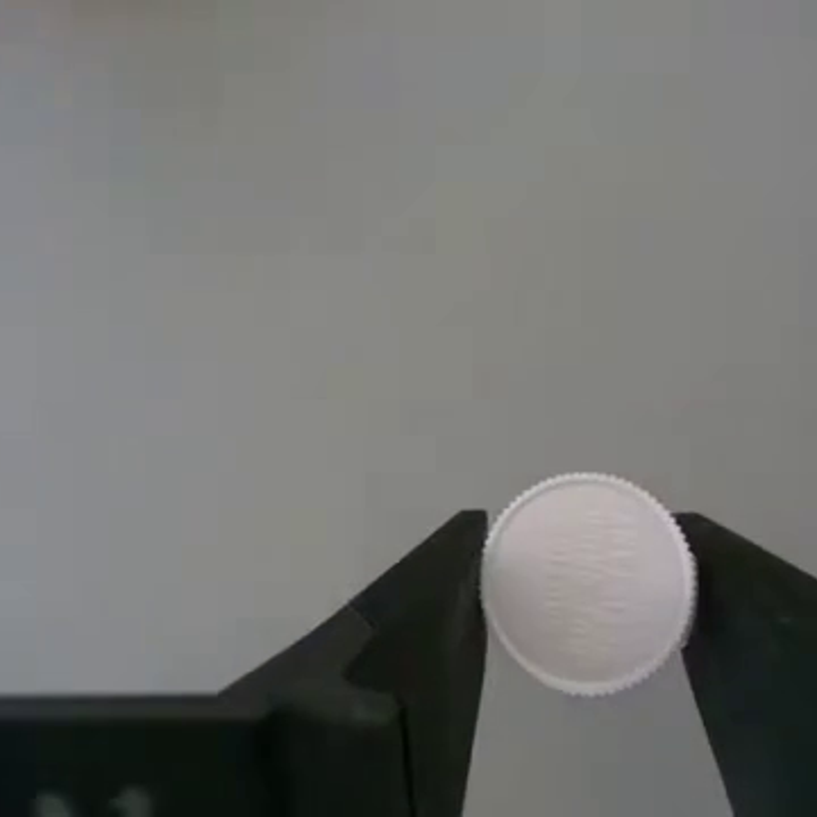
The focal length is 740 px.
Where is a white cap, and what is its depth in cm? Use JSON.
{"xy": [588, 582], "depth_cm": 8.7}
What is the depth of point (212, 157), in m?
0.240
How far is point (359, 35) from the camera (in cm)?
24.0
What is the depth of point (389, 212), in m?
0.224
